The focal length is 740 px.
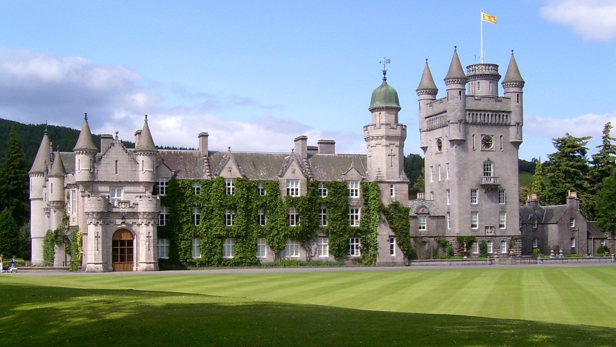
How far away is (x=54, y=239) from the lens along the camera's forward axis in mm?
55594

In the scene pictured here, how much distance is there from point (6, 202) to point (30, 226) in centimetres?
743

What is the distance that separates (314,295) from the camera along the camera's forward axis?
28.3 metres

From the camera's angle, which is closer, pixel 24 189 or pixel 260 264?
pixel 260 264

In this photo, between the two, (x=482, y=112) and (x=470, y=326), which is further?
(x=482, y=112)

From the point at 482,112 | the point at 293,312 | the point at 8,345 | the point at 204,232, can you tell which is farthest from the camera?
the point at 482,112

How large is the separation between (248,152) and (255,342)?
144 ft

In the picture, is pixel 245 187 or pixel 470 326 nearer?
pixel 470 326

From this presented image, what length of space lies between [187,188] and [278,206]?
7143 millimetres

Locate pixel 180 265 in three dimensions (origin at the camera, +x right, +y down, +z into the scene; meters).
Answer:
(-9.28, 6.73, 54.03)

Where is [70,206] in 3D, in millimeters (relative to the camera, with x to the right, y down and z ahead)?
(-17413, 2418, 54312)

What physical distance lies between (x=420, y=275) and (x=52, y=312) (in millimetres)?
24640

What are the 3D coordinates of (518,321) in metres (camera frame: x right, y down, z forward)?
(5.58, 3.93, 19.62)

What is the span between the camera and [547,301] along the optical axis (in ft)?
87.4

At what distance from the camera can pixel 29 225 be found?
69438mm

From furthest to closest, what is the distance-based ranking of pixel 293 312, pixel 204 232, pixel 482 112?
pixel 482 112 > pixel 204 232 > pixel 293 312

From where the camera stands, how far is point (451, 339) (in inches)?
651

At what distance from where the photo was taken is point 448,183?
7100 centimetres

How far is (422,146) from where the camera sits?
75.2 m

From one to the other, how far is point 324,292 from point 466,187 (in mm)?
42678

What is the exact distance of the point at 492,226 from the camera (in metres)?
70.1

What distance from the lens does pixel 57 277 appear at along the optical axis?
133 feet

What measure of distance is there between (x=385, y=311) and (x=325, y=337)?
228 inches
